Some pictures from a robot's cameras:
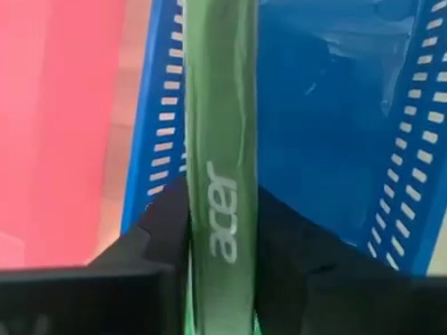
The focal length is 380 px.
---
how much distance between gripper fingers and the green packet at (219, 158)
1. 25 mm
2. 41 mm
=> 2.
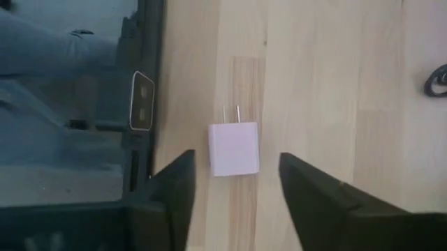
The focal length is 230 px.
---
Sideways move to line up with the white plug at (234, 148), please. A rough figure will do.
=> Left by 3 mm
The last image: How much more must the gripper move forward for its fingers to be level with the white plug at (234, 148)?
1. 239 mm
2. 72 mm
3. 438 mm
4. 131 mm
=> 2.
